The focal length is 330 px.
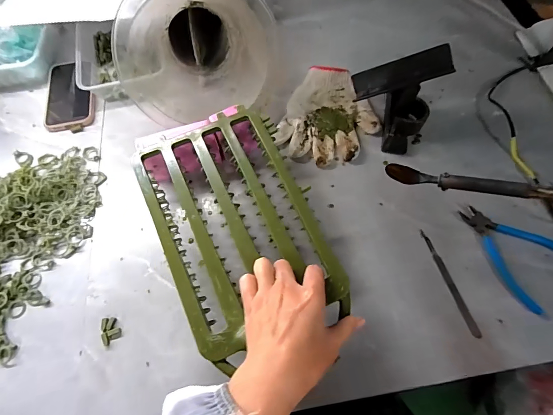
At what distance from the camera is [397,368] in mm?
382

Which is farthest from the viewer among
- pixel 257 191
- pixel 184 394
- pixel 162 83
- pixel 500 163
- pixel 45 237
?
pixel 162 83

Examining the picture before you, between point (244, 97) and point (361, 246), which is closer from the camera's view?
point (361, 246)

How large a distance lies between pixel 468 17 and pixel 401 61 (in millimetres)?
388

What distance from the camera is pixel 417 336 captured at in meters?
0.390

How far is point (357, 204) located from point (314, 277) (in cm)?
17.9

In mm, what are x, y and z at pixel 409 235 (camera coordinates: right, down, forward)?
(185, 39, 455)

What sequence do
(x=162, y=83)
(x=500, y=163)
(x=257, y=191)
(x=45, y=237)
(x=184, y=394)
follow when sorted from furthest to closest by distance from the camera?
(x=162, y=83) > (x=500, y=163) > (x=45, y=237) > (x=257, y=191) > (x=184, y=394)

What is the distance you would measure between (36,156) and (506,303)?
0.725 metres

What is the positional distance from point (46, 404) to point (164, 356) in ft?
0.456

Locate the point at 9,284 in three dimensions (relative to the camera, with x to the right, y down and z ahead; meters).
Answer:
(-0.351, 0.101, 0.429)

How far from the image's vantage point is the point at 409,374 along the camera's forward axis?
14.84 inches

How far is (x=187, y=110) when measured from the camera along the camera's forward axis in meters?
0.513

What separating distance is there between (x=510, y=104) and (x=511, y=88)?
0.047m

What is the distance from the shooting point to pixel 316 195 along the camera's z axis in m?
0.490

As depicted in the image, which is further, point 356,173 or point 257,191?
point 356,173

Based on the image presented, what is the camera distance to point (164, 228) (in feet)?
1.296

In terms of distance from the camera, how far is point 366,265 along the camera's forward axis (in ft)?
1.424

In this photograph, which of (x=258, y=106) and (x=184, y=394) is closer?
(x=184, y=394)

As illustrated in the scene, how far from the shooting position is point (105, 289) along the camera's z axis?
1.419 ft

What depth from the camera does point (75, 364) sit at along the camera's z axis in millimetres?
391

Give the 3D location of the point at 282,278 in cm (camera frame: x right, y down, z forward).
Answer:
(0.6, 7.2, 33.0)

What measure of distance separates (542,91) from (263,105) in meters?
0.505
